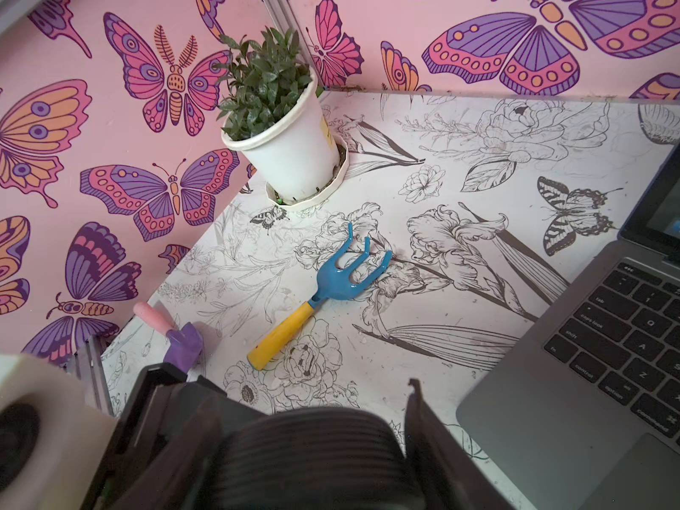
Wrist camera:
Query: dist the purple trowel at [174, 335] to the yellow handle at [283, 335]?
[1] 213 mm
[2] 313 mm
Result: [1] 213 mm
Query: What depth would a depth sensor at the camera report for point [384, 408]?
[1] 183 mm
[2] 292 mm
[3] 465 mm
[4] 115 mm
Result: [2] 292 mm
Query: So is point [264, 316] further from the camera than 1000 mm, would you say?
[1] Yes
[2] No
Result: [2] No
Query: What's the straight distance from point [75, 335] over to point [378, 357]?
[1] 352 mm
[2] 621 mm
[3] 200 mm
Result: [2] 621 mm
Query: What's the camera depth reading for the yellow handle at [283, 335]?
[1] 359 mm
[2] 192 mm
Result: [1] 359 mm
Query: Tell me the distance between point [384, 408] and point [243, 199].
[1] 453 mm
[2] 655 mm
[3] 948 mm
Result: [1] 453 mm
